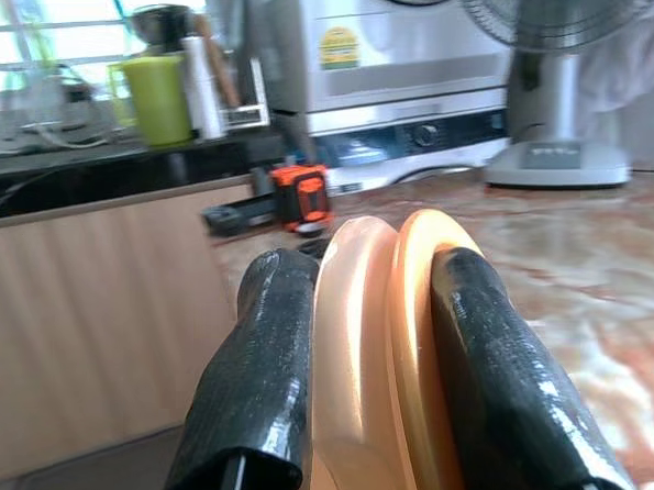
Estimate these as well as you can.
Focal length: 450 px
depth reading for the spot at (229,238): 713 mm
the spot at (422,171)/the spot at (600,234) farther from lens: The spot at (422,171)
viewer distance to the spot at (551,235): 572 mm
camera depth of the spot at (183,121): 1108 mm
